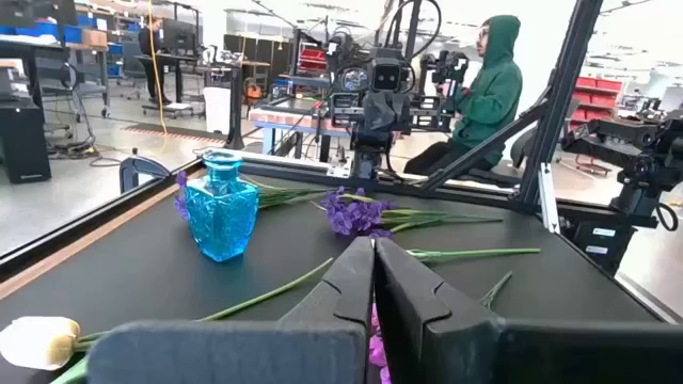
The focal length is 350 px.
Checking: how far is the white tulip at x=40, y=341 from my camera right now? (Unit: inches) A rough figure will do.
11 inches
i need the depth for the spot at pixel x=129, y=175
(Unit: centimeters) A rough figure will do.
67 centimeters
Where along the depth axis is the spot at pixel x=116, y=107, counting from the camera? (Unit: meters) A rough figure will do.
5.05 meters
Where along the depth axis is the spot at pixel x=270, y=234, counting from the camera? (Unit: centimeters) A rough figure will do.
53 centimeters
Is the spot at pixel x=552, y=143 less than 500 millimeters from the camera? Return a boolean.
false
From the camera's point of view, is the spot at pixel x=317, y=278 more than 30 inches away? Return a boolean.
false
